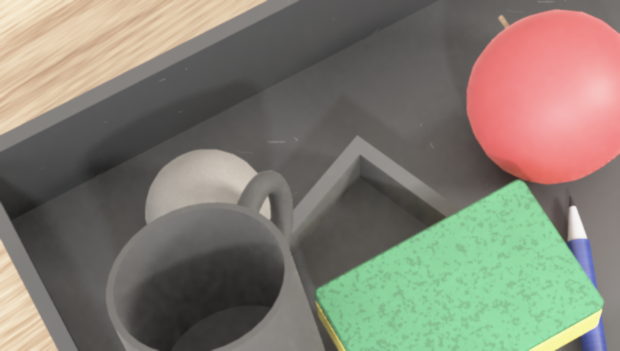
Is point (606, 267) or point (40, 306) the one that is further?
point (606, 267)

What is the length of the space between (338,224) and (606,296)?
12.8 cm

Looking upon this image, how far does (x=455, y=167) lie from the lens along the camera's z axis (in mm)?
796

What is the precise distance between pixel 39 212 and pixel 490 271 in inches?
8.71

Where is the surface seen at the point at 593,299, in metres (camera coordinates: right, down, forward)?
(0.119, 0.052, 0.705)

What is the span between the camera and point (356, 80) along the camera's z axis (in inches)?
32.07

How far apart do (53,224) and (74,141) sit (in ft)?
0.177

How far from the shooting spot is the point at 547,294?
27.85 inches

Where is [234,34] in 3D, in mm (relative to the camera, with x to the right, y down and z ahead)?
(-34, -63, 747)

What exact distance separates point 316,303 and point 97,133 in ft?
0.427

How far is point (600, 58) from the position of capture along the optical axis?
73.0cm

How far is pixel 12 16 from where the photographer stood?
2.742 feet

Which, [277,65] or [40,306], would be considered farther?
[277,65]

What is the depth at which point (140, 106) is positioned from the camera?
76.0 cm

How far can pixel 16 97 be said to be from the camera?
2.687 ft

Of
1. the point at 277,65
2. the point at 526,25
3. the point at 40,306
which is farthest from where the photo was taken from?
the point at 277,65

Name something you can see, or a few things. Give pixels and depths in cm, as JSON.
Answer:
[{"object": "sponge", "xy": [466, 286], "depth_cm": 71.1}]

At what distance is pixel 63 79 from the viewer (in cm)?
82.2
